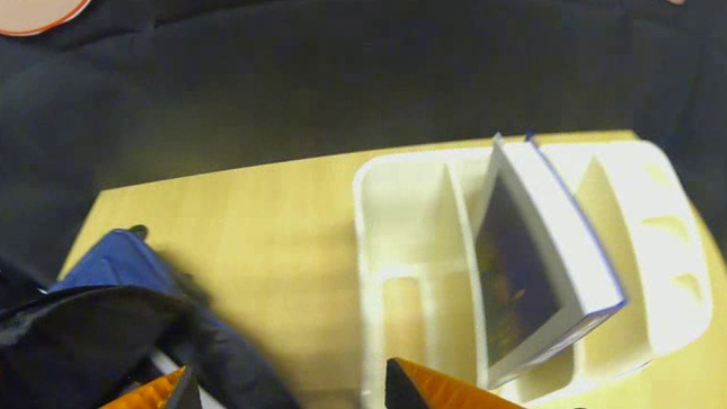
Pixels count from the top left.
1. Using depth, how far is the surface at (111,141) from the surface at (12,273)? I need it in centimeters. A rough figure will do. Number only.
39
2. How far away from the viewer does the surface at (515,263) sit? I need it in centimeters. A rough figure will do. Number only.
25
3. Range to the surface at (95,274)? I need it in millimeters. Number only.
317
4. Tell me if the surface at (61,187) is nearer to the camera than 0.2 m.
No
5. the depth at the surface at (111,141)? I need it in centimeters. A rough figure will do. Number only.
46
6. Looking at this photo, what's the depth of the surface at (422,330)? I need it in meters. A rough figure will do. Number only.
0.37
